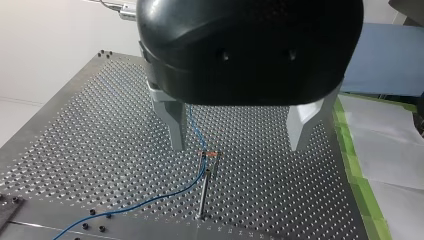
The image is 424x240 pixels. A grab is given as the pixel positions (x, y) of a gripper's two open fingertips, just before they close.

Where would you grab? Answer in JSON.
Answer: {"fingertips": [[197, 183], [214, 186]]}

